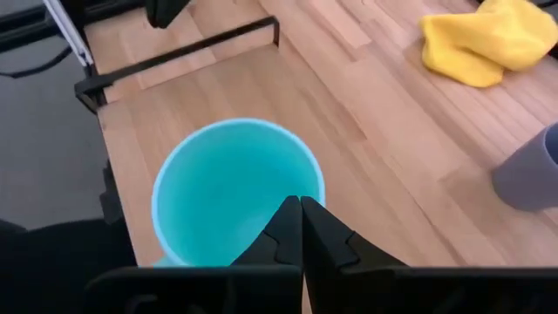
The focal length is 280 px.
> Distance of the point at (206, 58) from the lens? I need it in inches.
The camera is 20.0 inches from the point at (206, 58).
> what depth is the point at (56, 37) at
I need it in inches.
Its depth is about 21.7 inches.
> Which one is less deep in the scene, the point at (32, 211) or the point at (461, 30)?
Should be the point at (461, 30).
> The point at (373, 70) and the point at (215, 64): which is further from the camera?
I'd go with the point at (373, 70).
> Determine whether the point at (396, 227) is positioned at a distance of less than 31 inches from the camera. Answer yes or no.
Yes
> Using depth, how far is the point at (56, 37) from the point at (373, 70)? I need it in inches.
Roughly 24.0 inches.
